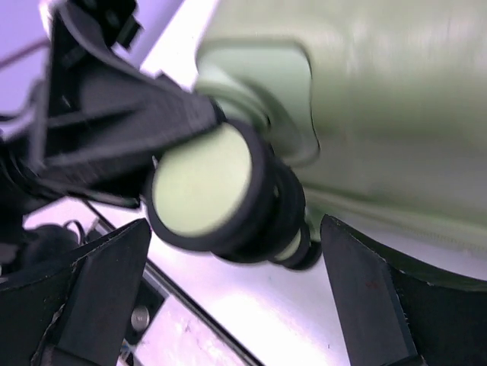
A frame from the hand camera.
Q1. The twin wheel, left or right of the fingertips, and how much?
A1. The sideways correction needed to align the end effector with the twin wheel is 0.004 metres to the left.

